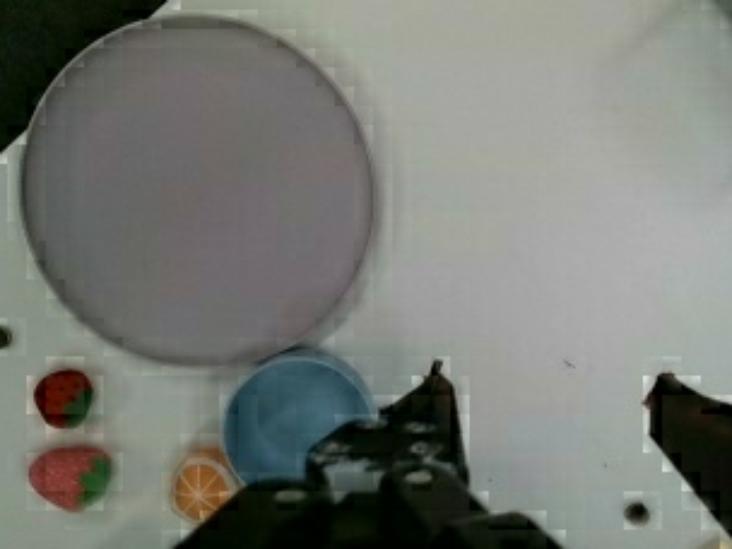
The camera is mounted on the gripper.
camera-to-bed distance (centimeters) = not in view
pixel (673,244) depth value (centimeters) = 52.3
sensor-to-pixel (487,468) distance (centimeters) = 53.4
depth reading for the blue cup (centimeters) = 53.3
